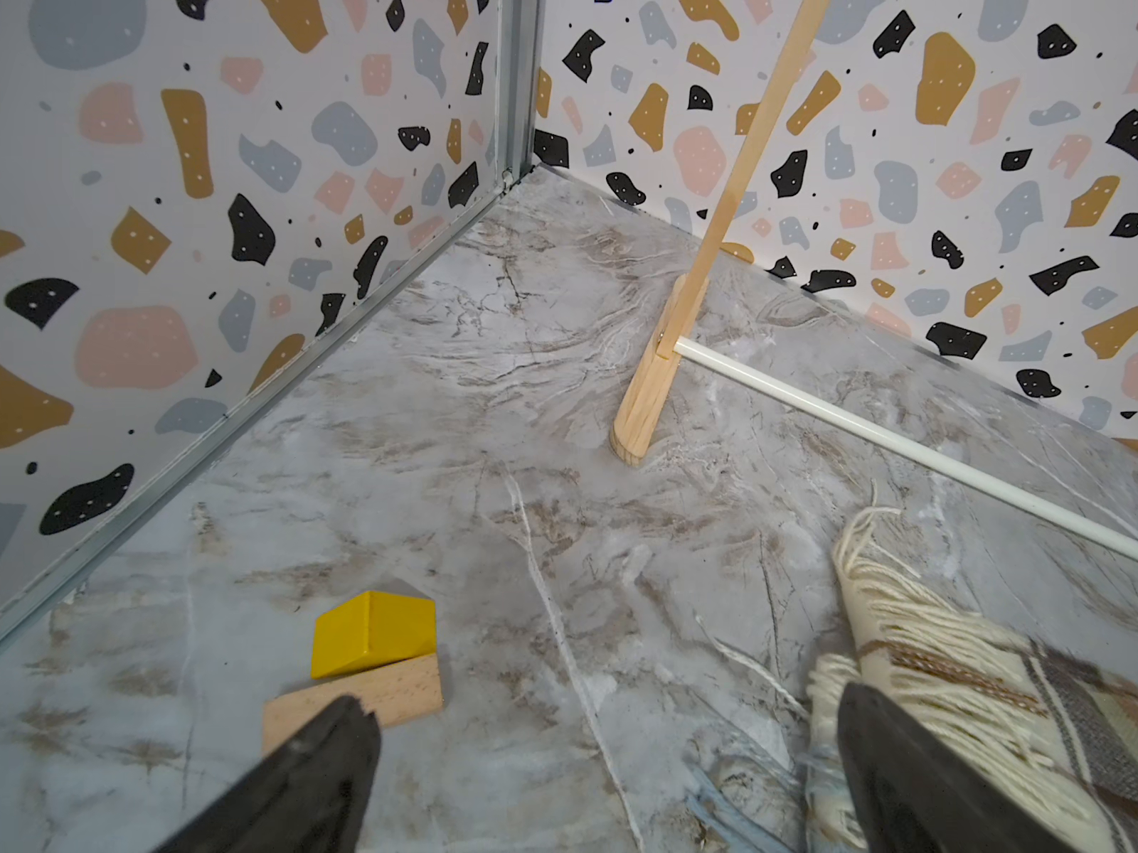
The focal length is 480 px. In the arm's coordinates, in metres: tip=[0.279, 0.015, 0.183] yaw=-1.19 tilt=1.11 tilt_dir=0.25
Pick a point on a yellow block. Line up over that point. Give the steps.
Yellow block: pixel (381, 629)
Spot straight below the gripper: (519, 772)
Gap right in the picture ≈ -0.072 m
Gap up in the picture ≈ 0.051 m
Picture right, in the arm's axes = (cos(yaw), sin(yaw)) = (cos(-1.19), sin(-1.19)) = (0.372, -0.928)
Picture up, in the arm's axes = (-sin(yaw), cos(yaw)) = (0.928, 0.372)
Move = gap right × picture right + gap up × picture up = -0.072 × (0.372, -0.928) + 0.051 × (0.928, 0.372) = (0.021, 0.086) m
Target = tip + move = (0.279, 0.015) + (0.021, 0.086) = (0.300, 0.101) m
Distance to move = √(0.021² + 0.086²) = 0.089 m
Lined up to begin with (within 0.02 m)? 0.089 ≥ 0.02, so no
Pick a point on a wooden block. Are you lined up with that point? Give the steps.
Wooden block: pixel (395, 691)
Spot straight below the gripper: (519, 772)
Gap right in the picture ≈ -0.062 m
Gap up in the picture ≈ 0.029 m
Picture right, in the arm's axes = (cos(yaw), sin(yaw)) = (cos(-1.19), sin(-1.19)) = (0.372, -0.928)
Picture up, in the arm's axes = (-sin(yaw), cos(yaw)) = (0.928, 0.372)
Move = gap right × picture right + gap up × picture up = -0.062 × (0.372, -0.928) + 0.029 × (0.928, 0.372) = (0.004, 0.068) m
Target = tip + move = (0.279, 0.015) + (0.004, 0.068) = (0.283, 0.083) m
Distance to move = √(0.004² + 0.068²) = 0.068 m
Lined up (within 0.02 m)? 0.068 ≥ 0.02, so no
